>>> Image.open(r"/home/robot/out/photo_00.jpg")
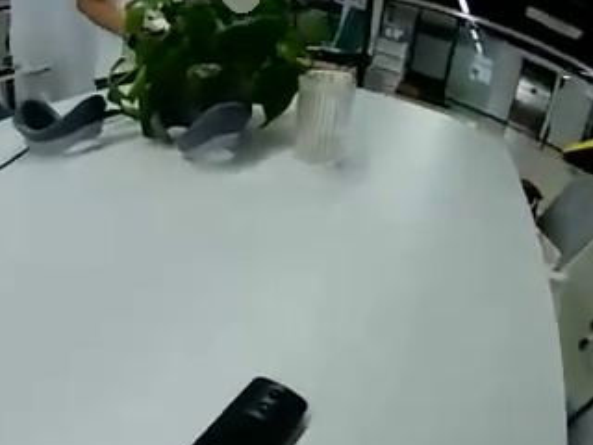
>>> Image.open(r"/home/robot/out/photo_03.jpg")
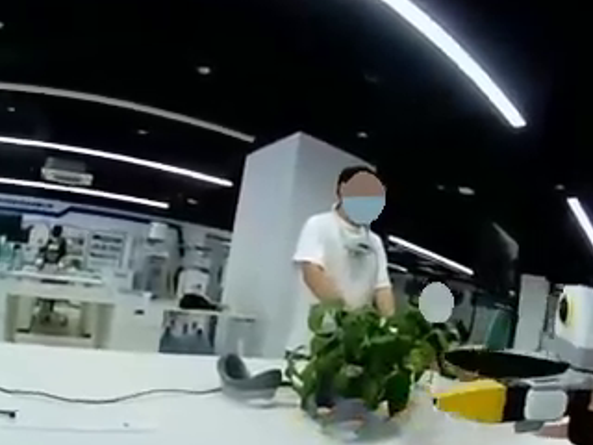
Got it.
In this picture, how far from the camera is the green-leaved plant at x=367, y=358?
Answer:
about 80.3cm
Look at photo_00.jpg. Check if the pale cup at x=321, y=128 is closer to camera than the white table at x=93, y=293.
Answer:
no
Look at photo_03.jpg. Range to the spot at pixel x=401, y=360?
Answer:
about 82.4cm
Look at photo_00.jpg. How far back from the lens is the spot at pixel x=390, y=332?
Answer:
about 28.6cm
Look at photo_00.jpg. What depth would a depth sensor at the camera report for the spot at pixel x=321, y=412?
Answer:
about 21.2cm
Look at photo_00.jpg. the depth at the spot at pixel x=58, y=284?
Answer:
about 27.4cm
